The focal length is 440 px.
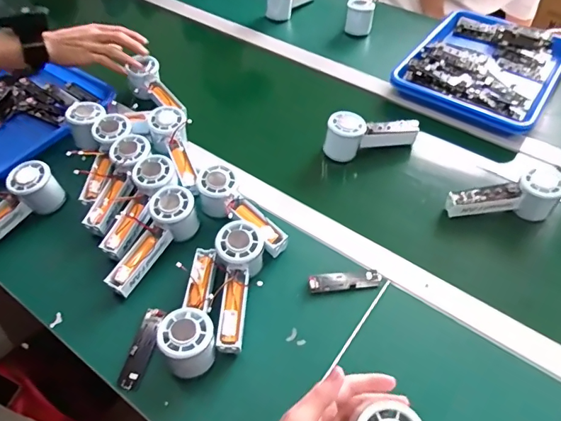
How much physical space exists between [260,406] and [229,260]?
0.548 ft

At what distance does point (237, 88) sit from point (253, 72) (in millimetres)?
92

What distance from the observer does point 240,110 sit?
1.809m

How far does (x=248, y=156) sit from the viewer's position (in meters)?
1.993

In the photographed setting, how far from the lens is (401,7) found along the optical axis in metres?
1.206

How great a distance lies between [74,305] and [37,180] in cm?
18.0

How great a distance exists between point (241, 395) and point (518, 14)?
1.433 m

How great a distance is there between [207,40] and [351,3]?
67.6 centimetres

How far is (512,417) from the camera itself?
1.619 feet

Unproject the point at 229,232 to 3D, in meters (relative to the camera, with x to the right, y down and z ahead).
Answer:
(-0.063, 0.027, 0.541)

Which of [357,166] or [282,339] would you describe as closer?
[282,339]

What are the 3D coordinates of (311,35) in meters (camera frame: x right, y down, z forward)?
(0.075, -0.422, 1.065)

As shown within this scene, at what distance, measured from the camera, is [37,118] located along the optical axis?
30.84 inches

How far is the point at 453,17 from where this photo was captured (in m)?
0.941

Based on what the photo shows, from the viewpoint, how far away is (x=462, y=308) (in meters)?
0.550

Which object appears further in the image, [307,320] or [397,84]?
[397,84]

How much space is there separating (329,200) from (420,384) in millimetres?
322

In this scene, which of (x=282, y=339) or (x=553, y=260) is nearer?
(x=282, y=339)

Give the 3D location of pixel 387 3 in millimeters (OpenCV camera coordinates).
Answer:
(299, -575, 1226)

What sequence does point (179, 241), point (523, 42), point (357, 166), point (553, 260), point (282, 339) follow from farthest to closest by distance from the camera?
point (553, 260)
point (523, 42)
point (357, 166)
point (179, 241)
point (282, 339)

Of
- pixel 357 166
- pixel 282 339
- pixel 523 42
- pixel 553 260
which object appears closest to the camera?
pixel 282 339

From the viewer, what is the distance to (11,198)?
1.947 feet

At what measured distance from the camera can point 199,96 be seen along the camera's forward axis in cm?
167.1
